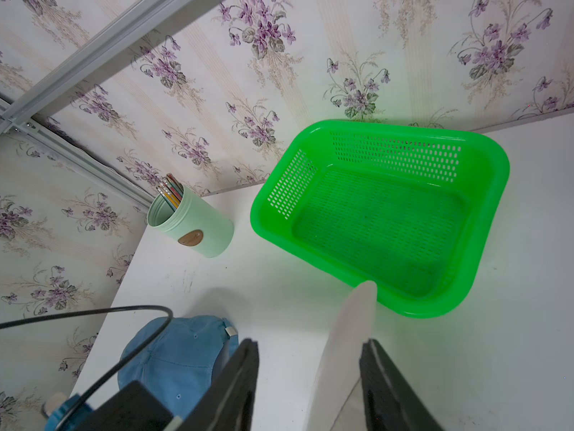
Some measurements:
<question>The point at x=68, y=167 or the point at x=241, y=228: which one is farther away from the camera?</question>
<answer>point at x=68, y=167</answer>
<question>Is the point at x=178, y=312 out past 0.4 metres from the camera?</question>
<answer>yes</answer>
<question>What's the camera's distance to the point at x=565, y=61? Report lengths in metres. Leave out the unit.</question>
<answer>0.344</answer>
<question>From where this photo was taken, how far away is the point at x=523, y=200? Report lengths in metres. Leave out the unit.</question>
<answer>0.342</answer>
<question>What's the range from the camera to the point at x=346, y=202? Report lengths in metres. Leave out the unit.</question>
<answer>0.495</answer>
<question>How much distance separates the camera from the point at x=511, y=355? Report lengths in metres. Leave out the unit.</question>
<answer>0.277</answer>
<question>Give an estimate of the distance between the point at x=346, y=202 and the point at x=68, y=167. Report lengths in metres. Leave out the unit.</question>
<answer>0.777</answer>
